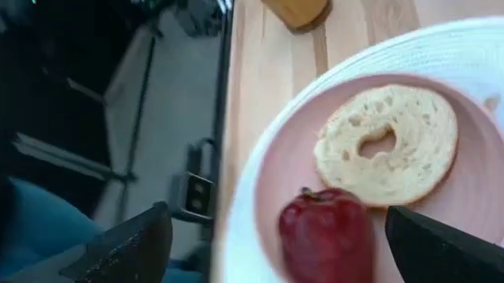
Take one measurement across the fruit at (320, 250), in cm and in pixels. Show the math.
Actual span ≈ 6.2 cm
Endpoints: (281, 250), (374, 250)
Span in pixels = 374 - 281 = 93 px
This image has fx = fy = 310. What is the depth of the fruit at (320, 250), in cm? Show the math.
Distance = focal length · actual span / span in pixels = 310 · 6.2 / 93 = 20.7 cm
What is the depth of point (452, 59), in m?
0.263
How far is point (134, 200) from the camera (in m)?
2.191
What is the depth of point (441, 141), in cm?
22.1
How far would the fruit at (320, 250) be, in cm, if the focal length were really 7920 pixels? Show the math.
Distance = focal length · actual span / span in pixels = 7920 · 6.2 / 93 = 528.0 cm
